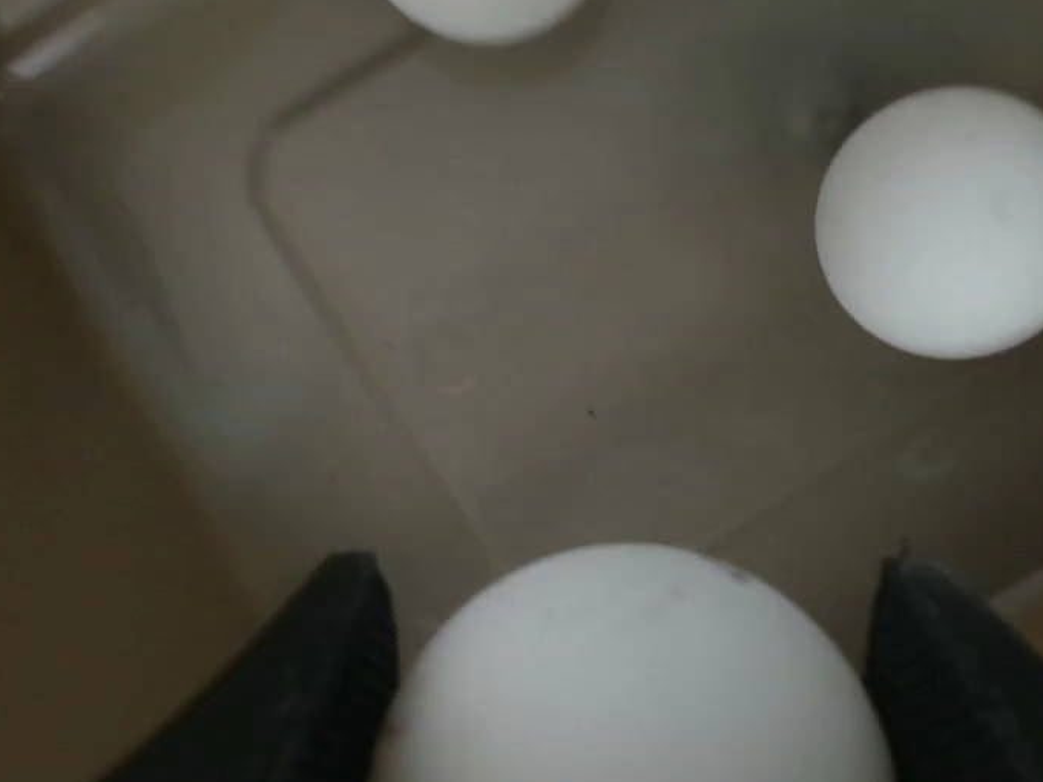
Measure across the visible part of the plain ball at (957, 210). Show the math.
Actual size ≈ 4.0 cm
Endpoints: (957, 88), (957, 358)
Apparent size = 358 - 88 = 270 px
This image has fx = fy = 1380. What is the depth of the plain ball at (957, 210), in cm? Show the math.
Distance from the camera = focal length × actual size / apparent size = 1380 × 4.0 / 270 = 20.4 cm
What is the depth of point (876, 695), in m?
0.11
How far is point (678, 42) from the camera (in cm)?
24.1
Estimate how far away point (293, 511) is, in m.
0.23
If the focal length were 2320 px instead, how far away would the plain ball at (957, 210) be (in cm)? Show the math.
Distance from the camera = focal length × actual size / apparent size = 2320 × 4.0 / 270 = 34.4 cm
